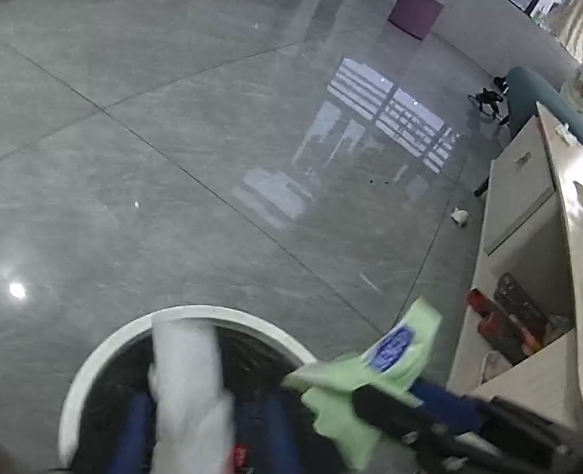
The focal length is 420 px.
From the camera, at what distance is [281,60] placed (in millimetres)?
1450

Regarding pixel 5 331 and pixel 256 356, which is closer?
pixel 256 356

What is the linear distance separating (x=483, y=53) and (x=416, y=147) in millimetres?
2648

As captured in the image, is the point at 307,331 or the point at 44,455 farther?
the point at 307,331

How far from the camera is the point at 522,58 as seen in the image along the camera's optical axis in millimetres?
3147

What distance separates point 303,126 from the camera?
3.909ft

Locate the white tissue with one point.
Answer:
(188, 433)

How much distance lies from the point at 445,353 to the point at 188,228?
621 millimetres

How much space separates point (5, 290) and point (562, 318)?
1130 mm

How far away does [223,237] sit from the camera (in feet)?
2.625

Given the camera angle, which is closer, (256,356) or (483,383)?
(256,356)

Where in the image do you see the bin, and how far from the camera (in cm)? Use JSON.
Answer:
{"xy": [75, 398], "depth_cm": 27.1}

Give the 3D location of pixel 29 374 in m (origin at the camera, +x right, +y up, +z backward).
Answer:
(-0.360, -0.187, -0.483)

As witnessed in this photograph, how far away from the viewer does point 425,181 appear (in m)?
1.330

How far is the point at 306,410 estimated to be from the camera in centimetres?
10.5

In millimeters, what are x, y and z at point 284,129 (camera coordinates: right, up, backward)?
(-13, 295, -1140)

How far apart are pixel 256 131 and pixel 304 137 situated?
0.148 metres

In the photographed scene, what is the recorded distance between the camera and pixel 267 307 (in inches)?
29.25

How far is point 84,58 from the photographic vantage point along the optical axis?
1012 millimetres
